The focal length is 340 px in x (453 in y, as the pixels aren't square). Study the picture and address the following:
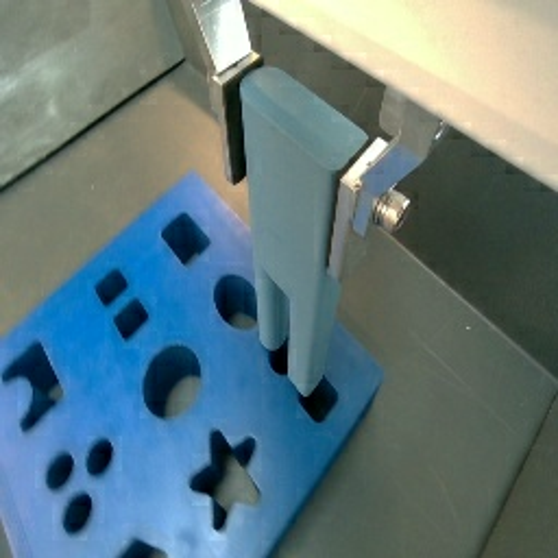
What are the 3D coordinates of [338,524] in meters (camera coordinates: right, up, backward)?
(0.048, -0.133, -0.243)

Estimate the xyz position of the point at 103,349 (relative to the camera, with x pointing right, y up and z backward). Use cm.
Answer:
(-12.8, -4.0, -25.6)

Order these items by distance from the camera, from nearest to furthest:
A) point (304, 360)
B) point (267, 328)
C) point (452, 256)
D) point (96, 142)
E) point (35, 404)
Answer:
1. point (304, 360)
2. point (267, 328)
3. point (35, 404)
4. point (452, 256)
5. point (96, 142)

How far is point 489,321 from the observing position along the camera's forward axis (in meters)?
0.301

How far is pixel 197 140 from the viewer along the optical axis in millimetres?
426

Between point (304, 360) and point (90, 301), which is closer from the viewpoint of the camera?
point (304, 360)

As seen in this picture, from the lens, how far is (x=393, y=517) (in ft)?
0.798

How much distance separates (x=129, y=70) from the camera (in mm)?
476

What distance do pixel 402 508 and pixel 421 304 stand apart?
0.136 metres

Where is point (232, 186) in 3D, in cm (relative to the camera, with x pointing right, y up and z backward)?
(-4.7, 8.0, -39.1)

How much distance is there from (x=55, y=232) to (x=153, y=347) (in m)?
0.208

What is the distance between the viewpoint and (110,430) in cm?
23.1

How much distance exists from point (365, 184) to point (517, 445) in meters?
0.254

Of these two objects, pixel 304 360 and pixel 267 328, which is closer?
pixel 304 360

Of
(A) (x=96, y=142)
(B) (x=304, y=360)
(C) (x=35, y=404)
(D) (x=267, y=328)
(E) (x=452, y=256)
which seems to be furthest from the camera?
(A) (x=96, y=142)

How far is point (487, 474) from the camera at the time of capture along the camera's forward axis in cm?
25.2

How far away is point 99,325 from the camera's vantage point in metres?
0.265

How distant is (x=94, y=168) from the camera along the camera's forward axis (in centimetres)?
41.5

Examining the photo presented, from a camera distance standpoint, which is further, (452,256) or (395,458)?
(452,256)

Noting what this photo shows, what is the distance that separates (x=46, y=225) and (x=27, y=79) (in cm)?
15.4

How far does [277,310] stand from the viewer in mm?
200

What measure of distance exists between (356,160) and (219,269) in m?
0.191

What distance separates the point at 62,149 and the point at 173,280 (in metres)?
0.273
